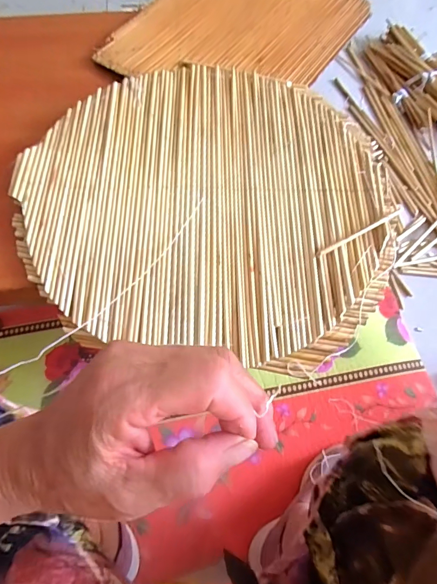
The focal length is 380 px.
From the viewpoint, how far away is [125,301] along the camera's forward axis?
54.2cm

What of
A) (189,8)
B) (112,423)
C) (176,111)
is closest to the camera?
(112,423)

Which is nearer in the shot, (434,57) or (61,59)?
(61,59)

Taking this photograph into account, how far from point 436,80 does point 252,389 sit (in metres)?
1.182

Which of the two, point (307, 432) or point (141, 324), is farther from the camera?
point (307, 432)

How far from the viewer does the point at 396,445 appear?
30.0 centimetres

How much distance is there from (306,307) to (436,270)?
1.531 feet

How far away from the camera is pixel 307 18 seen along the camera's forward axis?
816 millimetres

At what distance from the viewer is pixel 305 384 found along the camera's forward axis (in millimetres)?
727

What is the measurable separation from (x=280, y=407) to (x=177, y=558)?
0.298m

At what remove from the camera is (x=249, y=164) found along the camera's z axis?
2.067 ft

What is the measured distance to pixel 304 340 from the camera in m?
0.530

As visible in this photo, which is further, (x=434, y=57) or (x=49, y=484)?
(x=434, y=57)

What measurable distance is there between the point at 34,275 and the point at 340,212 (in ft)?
1.551

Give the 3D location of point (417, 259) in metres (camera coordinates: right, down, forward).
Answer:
(0.441, -0.071, 0.849)

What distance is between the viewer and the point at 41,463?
0.569 ft

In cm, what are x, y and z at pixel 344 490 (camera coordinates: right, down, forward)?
(10.7, 16.9, 32.4)

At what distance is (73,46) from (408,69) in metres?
0.885

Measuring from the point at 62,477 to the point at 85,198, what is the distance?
507 millimetres

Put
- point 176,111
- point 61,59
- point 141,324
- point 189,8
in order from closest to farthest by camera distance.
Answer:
point 141,324
point 176,111
point 61,59
point 189,8

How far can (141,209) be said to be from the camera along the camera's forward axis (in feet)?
1.954

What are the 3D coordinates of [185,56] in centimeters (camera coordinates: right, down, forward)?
(-6.8, -47.7, 76.1)

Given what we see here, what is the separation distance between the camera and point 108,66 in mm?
737
